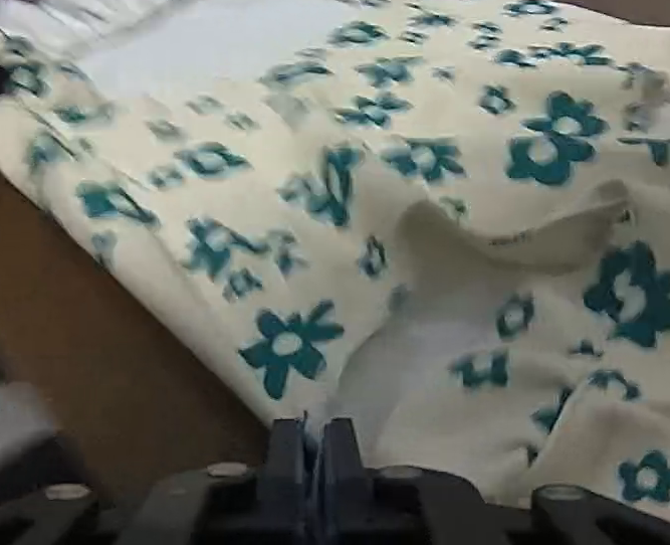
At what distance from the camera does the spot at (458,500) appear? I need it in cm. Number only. 9.0
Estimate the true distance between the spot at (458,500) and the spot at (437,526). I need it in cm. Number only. 0.8
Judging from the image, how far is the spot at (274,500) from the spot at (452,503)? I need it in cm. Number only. 2.4
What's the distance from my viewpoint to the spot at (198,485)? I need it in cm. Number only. 9.4
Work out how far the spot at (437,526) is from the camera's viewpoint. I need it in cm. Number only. 8.3
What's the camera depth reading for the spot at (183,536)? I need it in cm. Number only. 7.8
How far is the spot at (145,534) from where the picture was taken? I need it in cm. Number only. 7.9
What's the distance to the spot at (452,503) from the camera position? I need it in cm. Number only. 8.9
